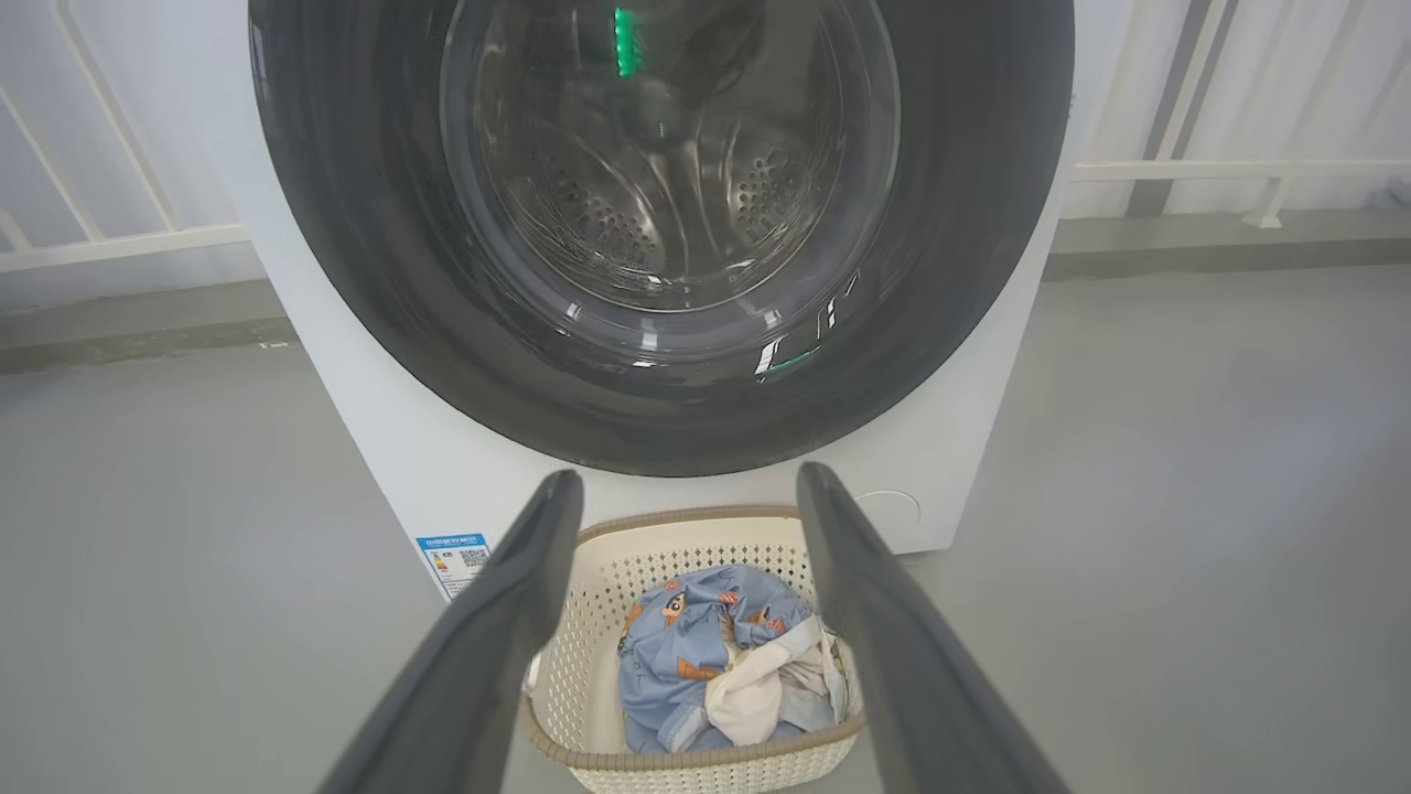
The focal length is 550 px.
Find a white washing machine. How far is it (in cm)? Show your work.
Location: (648, 227)
Edge pixels: (278, 291), (1034, 291)
Size in the image = 1034 - 278 = 756 px
Real size ≈ 55.7 cm
Distance = focal length × real size / size in the image = 550 × 55.7 / 756 = 40.5 cm
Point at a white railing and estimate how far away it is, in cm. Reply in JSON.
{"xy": [1285, 169], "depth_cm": 119.2}
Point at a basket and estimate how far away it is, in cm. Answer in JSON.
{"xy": [639, 549], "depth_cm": 53.4}
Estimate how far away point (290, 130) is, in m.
0.291
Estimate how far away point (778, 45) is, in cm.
35.0
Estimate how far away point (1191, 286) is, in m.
1.186
